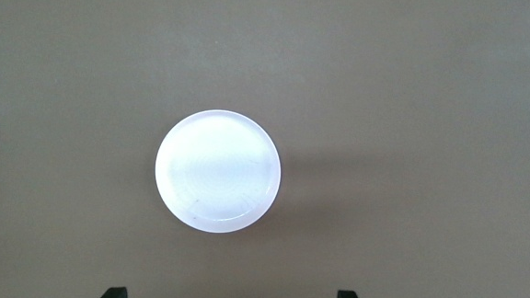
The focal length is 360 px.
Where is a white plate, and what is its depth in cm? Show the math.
Pixel: (218, 170)
Edges: (155, 171), (280, 171)
Apparent size = 280 - 155 = 125 px
Physical size ~ 18.5 cm
Distance from the camera = focal length * physical size / apparent size = 360 * 18.5 / 125 = 53.3 cm
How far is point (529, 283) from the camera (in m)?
0.58
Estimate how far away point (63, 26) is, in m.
0.50
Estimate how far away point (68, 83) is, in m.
0.52
